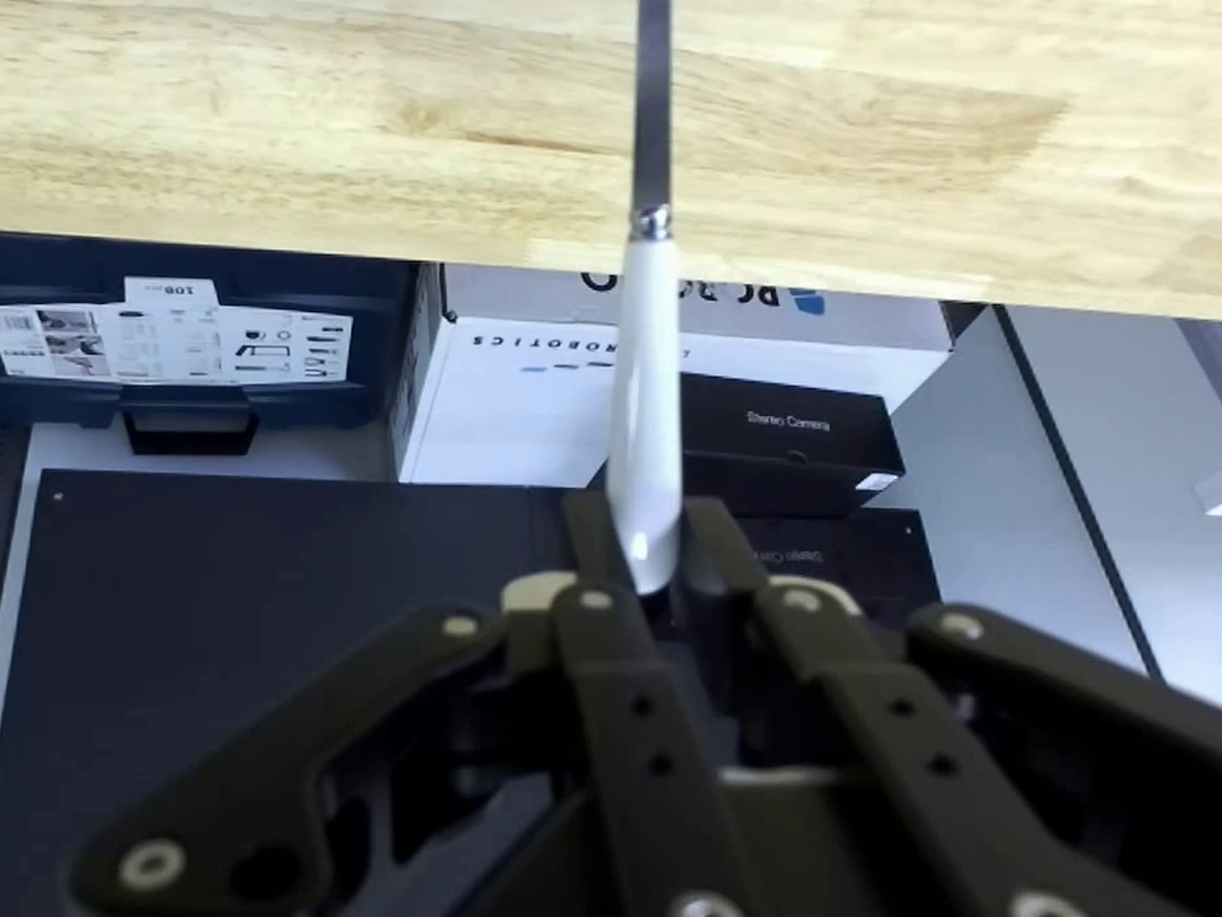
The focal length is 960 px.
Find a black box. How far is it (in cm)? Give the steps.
Pixel: (793, 453)
Opposite edges: (782, 515), (797, 388)
Size in pixels = √((797 - 782)² + (515 - 388)²) = 128 px
Physical size ≈ 11.2 cm
Distance = focal length · physical size / size in pixels = 960 · 11.2 / 128 = 84.0 cm
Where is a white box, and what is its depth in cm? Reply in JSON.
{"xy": [502, 394], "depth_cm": 78.9}
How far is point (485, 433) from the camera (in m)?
0.84
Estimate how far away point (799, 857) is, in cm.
8.6
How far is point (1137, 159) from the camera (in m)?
0.41
